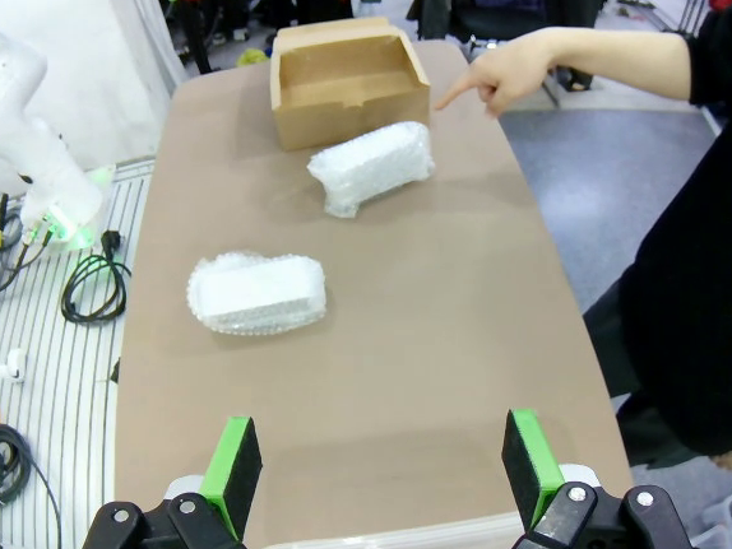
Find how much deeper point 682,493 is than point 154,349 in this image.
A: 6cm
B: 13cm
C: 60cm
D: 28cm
C: 60cm
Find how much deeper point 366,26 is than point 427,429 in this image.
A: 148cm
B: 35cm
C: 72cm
B: 35cm
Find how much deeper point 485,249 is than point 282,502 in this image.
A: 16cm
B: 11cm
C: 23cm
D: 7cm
A: 16cm
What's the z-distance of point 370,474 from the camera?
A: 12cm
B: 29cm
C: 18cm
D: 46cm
D: 46cm
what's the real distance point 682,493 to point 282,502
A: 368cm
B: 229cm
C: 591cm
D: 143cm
D: 143cm
